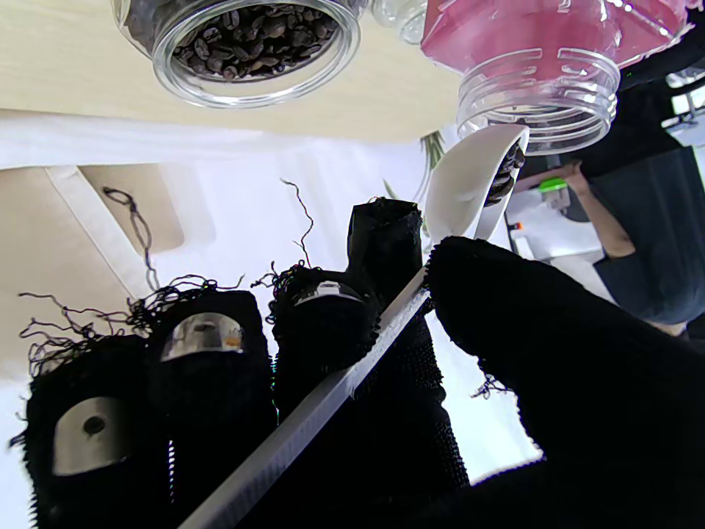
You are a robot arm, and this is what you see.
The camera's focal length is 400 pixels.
By my estimate, the spot at pixel [448, 127] is 94.8 cm from the camera.
The distance between the camera and the spot at pixel [133, 85] comes out to 41.7 cm.
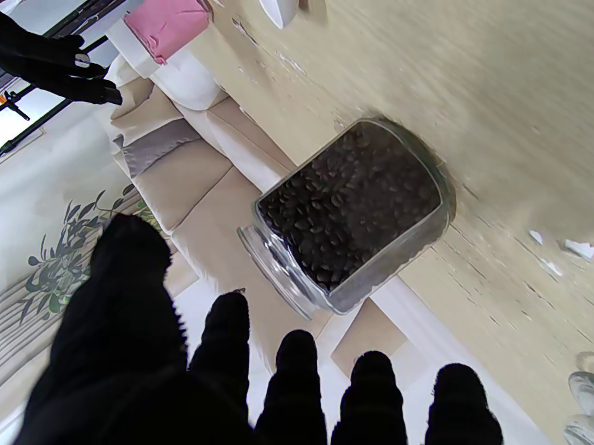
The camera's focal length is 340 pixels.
By my estimate, the spot at pixel [10, 152] is 97.9 cm from the camera.
The distance between the camera and the spot at pixel [403, 164] comes out to 22.8 cm.
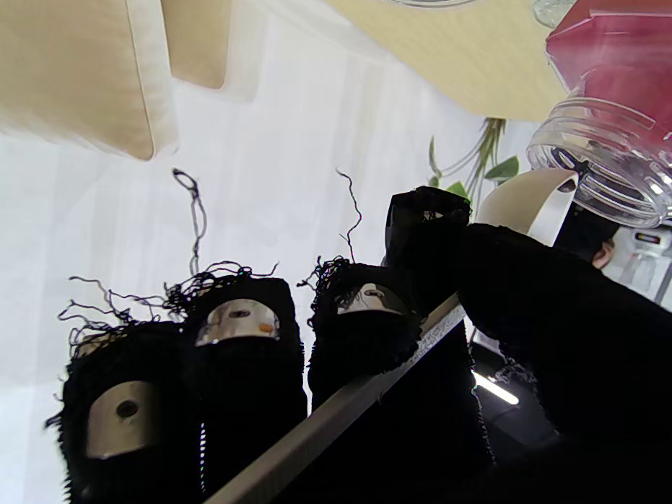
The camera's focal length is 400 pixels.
By my estimate, the spot at pixel [139, 307] is 45.7 cm from the camera.
The distance between the camera and the spot at pixel [263, 21] comes out to 49.7 cm.
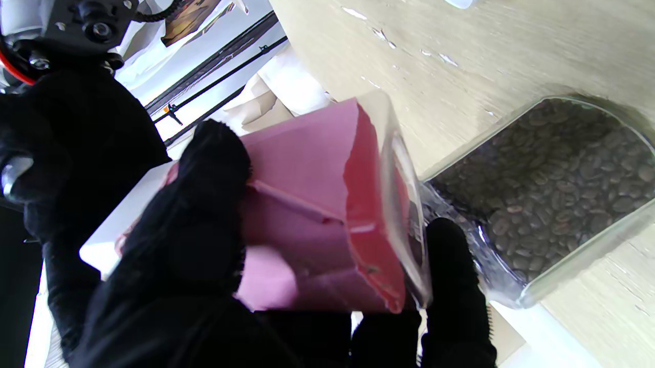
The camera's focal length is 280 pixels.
By my estimate, the coffee jar at [552, 184] is 16.4 cm from the camera.
The distance between the camera and the spot at pixel [507, 54] comes out to 22.1 cm.
